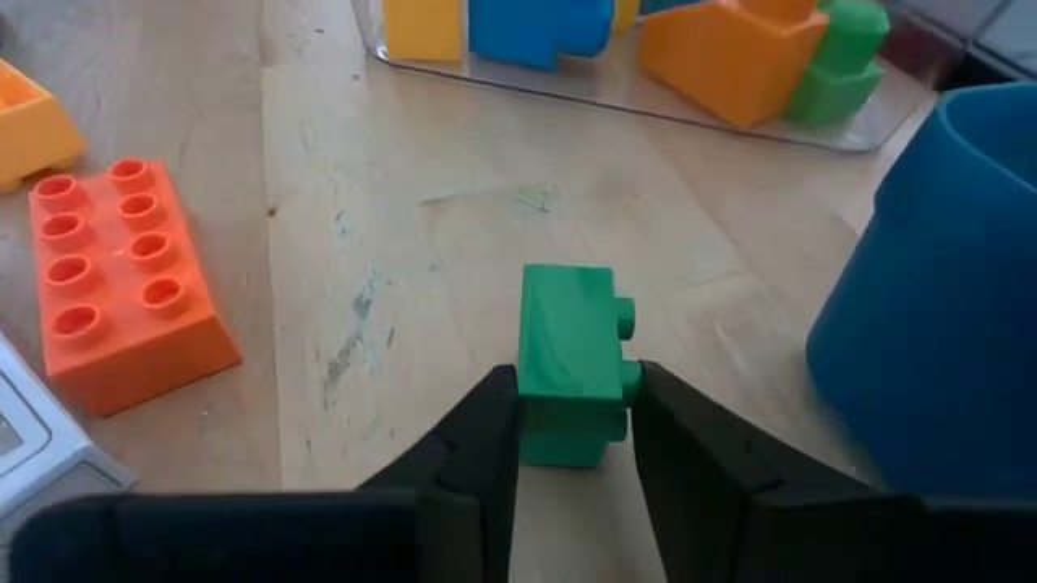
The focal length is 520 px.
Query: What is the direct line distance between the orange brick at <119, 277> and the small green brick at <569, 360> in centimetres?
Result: 10.6 cm
